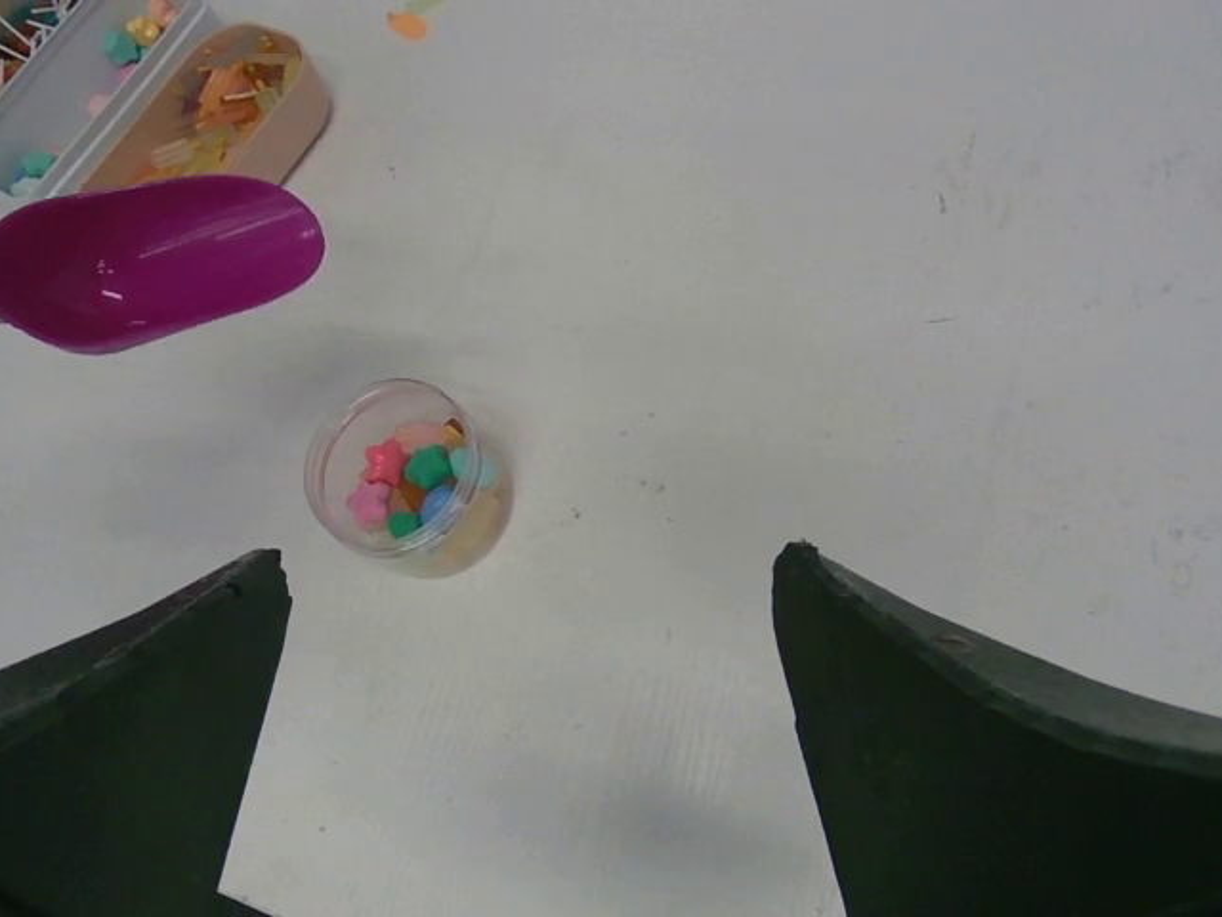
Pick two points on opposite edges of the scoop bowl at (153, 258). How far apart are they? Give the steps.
Real span: about 6.0 cm
Opposite edges: (132, 187), (155, 338)
Span in the image = sqrt((155 - 132)^2 + (338 - 187)^2) = 153 px
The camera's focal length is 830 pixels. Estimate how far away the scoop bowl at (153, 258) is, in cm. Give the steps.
Distance from the camera = focal length * real span / span in the image = 830 * 6.0 / 153 = 32.5 cm
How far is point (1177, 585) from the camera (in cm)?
32.4
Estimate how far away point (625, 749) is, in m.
0.356
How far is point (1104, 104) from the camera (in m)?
0.411
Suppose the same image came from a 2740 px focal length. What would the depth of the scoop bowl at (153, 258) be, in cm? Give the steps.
Distance from the camera = focal length * real span / span in the image = 2740 * 6.0 / 153 = 107.5 cm
